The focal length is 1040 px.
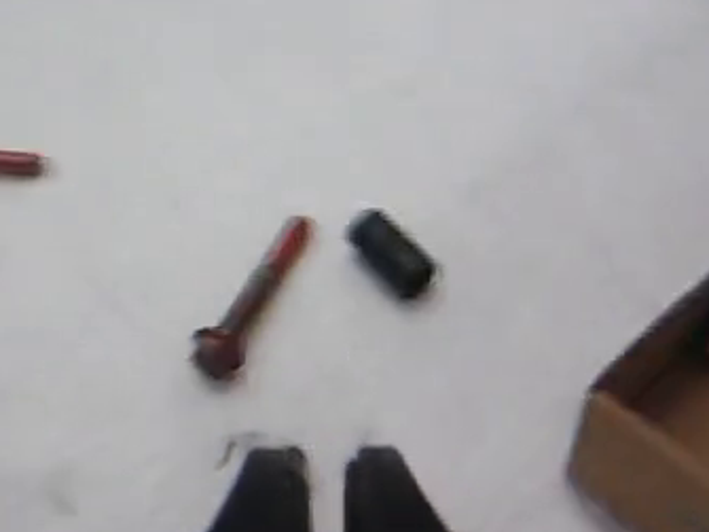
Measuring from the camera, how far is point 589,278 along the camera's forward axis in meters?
0.368

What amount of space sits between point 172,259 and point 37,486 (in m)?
0.098

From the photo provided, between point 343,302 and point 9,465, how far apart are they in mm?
126

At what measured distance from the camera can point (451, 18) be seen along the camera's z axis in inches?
18.20

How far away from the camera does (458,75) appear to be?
438 mm

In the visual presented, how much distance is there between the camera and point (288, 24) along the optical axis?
1.544 ft

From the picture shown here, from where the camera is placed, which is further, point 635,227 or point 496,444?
point 635,227

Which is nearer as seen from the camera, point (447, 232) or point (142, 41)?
point (447, 232)

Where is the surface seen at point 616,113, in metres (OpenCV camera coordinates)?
(0.105, -0.061, 0.416)

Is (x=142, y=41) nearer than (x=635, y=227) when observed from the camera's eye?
No

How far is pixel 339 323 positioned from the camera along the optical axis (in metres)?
0.365

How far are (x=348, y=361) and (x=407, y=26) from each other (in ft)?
0.585

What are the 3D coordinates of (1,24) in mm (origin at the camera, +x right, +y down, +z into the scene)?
(-169, -115, 489)

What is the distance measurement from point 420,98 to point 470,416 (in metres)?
0.153

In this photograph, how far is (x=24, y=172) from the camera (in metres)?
0.423

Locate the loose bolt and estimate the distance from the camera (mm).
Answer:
(248, 299), 367 mm

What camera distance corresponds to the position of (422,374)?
0.349 m

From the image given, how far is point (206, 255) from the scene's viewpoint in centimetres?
38.9
